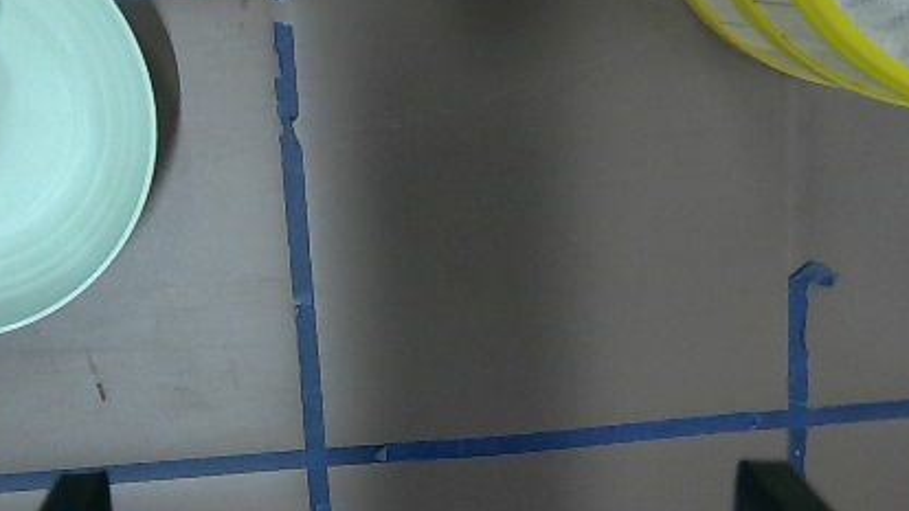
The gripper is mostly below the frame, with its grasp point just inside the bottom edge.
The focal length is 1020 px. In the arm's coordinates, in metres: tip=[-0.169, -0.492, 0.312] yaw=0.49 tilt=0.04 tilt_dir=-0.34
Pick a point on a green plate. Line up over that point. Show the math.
Green plate: at (36, 176)
Going straight down, the gripper lands at: (351, 155)
Offset right in the image ≈ -0.148 m
Offset up in the image ≈ -0.006 m
Image right, in the arm's axes = (cos(yaw), sin(yaw)) = (cos(0.49), sin(0.49)) = (0.882, 0.471)
Image up, in the arm's axes = (-sin(yaw), cos(yaw)) = (-0.471, 0.882)
Move = offset right × image right + offset up × image up = -0.148 × (0.882, 0.471) + (-0.006) × (-0.471, 0.882) = (-0.128, -0.075) m
Target = tip + move = (-0.169, -0.492) + (-0.128, -0.075) = (-0.297, -0.567) m
Distance to move = √((-0.128)² + (-0.075)²) = 0.148 m
Already lined up (within 0.02 m)? 0.148 ≥ 0.02, so no
